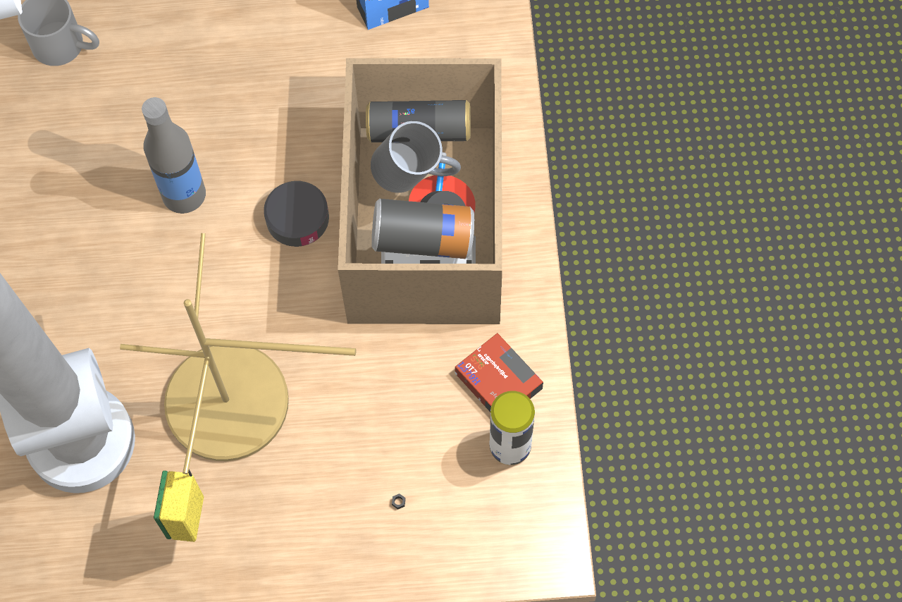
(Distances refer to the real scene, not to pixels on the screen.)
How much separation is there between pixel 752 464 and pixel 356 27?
1034 mm

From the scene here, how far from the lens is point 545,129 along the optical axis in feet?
10.06

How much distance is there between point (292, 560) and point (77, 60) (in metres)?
0.79

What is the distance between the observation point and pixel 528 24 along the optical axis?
234.7cm

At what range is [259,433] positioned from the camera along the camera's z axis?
2093 millimetres

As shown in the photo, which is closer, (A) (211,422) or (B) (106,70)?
(A) (211,422)

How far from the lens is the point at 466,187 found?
2.18 metres

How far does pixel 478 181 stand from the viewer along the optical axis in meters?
2.25

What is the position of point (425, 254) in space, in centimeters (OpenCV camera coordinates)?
(-3.2, -5.8, 206.2)

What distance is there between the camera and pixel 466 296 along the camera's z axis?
208.2 centimetres

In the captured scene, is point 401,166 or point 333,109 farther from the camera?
point 333,109

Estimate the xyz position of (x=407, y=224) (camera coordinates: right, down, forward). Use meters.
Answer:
(-0.053, -0.094, 2.033)

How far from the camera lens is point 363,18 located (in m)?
2.34

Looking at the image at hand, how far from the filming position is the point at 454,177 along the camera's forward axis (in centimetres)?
218.1

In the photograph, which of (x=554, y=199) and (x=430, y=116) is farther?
(x=554, y=199)

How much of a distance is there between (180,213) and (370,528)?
1.683 feet

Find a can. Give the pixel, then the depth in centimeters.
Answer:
(511, 427), 196.6 centimeters

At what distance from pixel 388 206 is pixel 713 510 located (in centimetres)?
101.1
